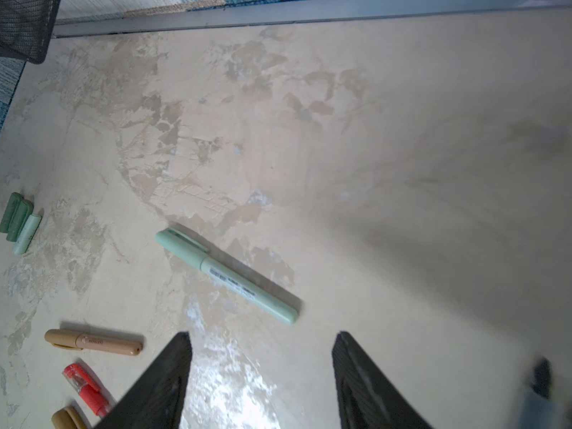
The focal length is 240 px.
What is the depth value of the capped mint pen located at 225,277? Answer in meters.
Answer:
Depth: 0.175 m.
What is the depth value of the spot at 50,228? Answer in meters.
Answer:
Depth: 0.288 m.
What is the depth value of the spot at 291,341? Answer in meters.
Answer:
Depth: 0.163 m.
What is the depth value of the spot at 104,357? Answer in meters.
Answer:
Depth: 0.218 m.
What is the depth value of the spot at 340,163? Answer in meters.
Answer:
Depth: 0.171 m.
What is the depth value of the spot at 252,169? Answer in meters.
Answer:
Depth: 0.195 m.
